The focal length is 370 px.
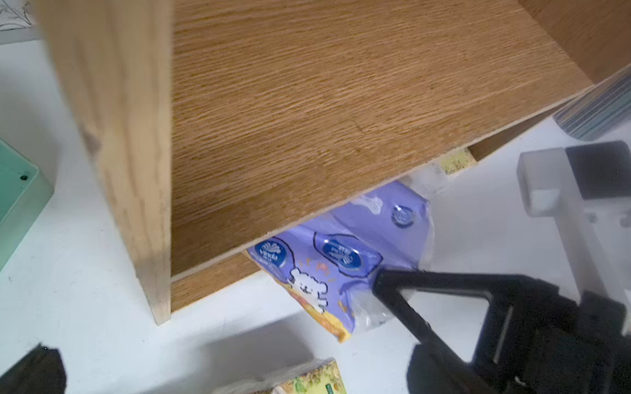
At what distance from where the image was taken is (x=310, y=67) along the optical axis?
0.695 ft

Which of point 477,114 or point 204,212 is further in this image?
point 477,114

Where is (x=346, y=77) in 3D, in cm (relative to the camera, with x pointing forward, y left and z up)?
(21.8, -1.7, 6.6)

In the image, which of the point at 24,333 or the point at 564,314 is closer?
the point at 564,314

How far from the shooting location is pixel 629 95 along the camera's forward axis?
0.48 meters

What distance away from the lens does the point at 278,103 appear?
0.20 metres

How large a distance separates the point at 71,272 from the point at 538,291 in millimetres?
315

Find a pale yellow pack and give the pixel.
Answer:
[455,160]

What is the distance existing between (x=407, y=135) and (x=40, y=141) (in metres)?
0.32

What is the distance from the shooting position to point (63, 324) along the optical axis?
0.871 feet

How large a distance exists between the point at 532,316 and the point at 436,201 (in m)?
0.23

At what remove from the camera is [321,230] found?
0.27 metres

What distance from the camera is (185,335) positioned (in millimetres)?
296

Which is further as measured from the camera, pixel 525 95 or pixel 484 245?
pixel 484 245

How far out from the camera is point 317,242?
0.27 m

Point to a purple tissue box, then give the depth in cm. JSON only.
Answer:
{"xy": [338, 255], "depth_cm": 26.8}

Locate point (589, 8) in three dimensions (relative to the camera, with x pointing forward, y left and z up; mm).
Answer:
(264, -170, 114)

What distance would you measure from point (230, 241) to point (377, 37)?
6.24 inches

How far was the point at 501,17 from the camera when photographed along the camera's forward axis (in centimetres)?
28.6
